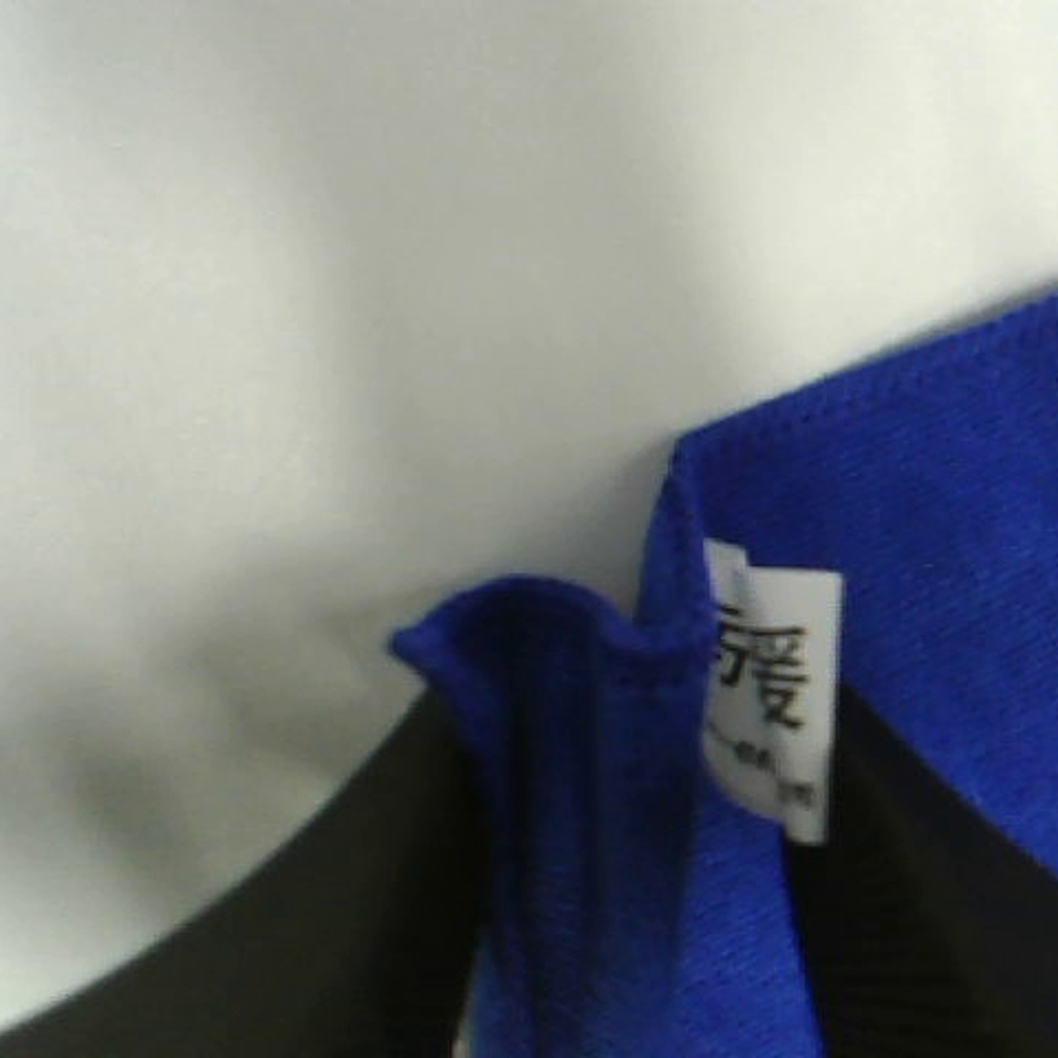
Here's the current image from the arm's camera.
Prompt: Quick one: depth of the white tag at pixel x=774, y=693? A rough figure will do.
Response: 10 centimeters

